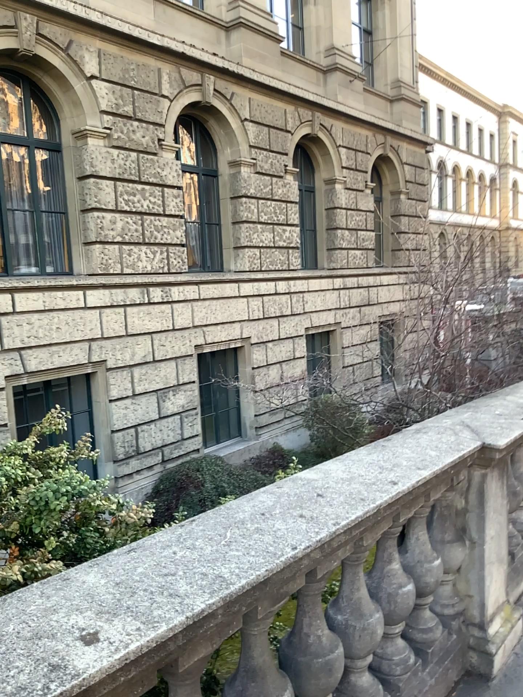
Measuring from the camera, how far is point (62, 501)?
1.94 m

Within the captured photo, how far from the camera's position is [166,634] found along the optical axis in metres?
1.02

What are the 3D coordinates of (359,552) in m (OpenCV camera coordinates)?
(0.32, 0.69, 1.88)

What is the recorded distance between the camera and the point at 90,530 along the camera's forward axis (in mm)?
2047

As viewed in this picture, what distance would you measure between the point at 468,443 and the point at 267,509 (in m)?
0.92

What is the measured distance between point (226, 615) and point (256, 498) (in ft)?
1.18

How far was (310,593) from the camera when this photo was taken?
168 cm

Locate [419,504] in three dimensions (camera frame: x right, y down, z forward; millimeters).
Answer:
(609, 623, 2203)

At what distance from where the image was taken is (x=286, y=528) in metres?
1.42

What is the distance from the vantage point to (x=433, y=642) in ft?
7.58

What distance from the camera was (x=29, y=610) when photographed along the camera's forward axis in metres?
1.04

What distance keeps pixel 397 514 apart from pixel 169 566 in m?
1.13

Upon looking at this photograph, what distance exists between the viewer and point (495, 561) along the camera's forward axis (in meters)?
2.54

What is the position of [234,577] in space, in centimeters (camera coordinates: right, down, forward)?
(-5, 49, 119)

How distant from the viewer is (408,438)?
2.34 m
